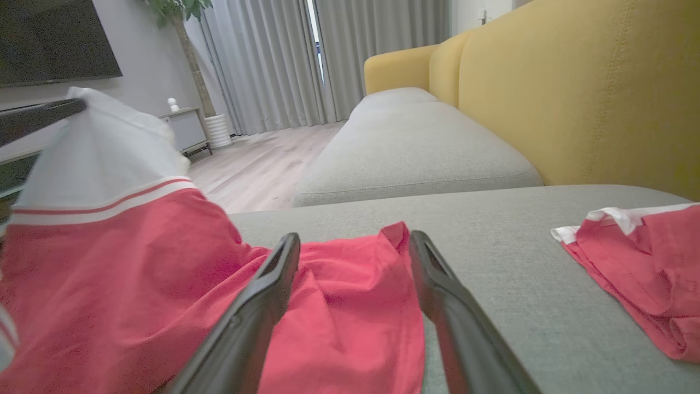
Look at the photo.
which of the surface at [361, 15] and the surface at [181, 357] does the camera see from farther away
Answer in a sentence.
The surface at [361, 15] is further.

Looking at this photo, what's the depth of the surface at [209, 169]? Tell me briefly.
2.35 meters or so.

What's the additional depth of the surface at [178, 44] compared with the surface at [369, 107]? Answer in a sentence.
The gap is 1.20 meters.

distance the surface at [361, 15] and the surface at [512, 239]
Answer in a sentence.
They're about 3.57 meters apart.

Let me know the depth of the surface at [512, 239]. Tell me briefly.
Roughly 0.27 meters.

